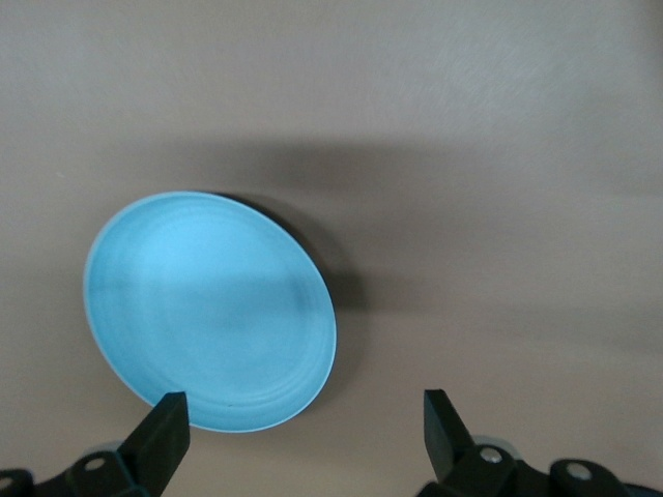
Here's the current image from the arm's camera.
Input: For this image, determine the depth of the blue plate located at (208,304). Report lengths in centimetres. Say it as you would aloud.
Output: Thirty-two centimetres
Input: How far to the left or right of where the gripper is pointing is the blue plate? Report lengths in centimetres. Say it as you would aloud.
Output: Left nine centimetres
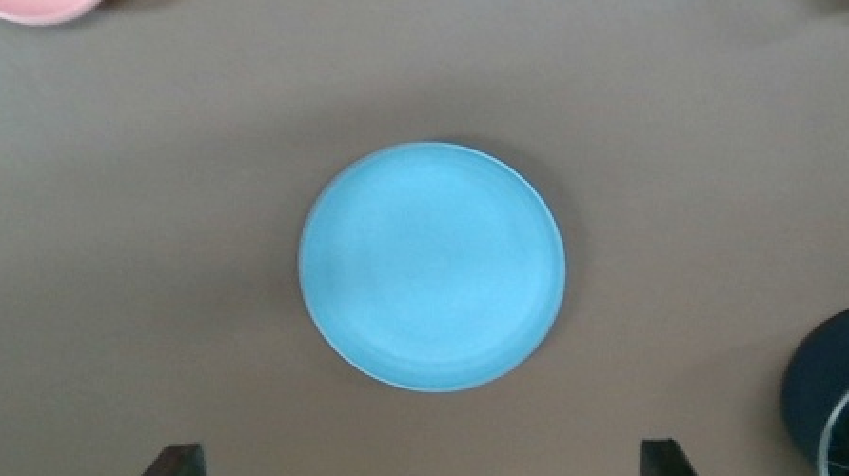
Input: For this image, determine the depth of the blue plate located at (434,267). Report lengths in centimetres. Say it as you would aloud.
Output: Fifty-eight centimetres
